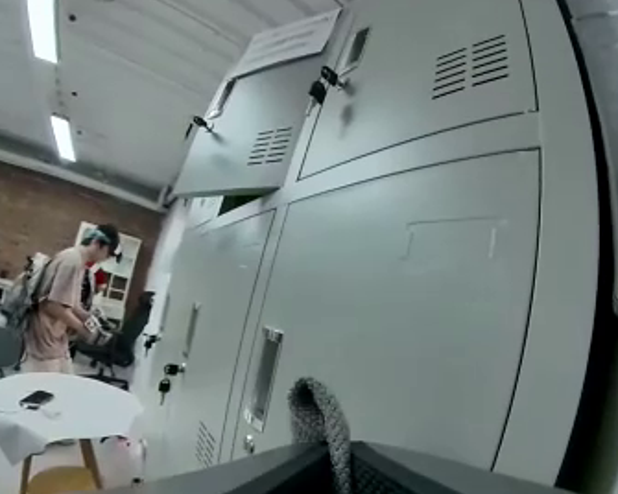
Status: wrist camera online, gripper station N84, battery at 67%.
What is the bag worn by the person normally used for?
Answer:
Carrying personal belongings
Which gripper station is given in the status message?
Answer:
The status message gives the gripper station as N84.
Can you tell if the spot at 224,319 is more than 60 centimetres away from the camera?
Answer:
No.
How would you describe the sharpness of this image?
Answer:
The image is somewhat soft, with fine details appearing slightly blurred.
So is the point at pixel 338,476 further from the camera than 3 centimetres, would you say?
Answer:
Yes.
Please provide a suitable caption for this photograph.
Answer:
A bank of grey metal lockers stands in a room where a person wearing a backpack is near a round table.
